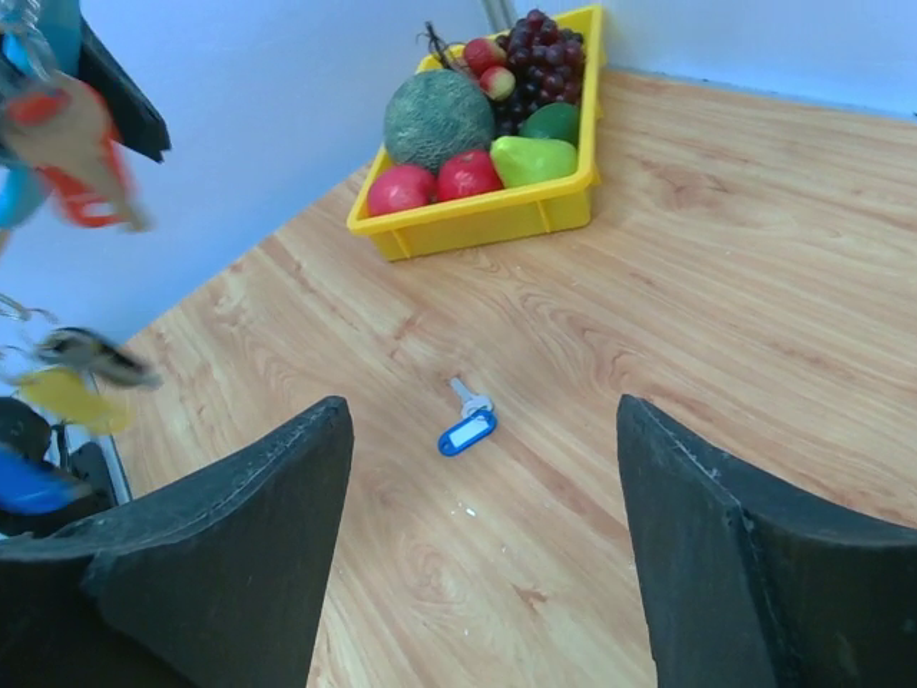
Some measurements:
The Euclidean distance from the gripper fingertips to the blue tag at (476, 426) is 12.5 in.
